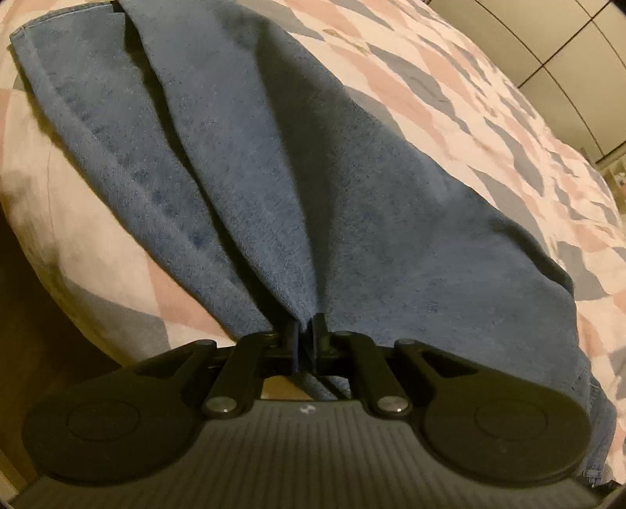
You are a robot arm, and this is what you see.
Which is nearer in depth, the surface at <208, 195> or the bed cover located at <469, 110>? the surface at <208, 195>
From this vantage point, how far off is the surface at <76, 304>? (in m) 0.112 m
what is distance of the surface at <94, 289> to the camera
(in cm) 11.6 cm
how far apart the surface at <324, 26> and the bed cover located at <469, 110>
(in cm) 29.5 cm
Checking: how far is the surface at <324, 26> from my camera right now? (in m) 0.346 m
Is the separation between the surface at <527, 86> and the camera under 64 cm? no
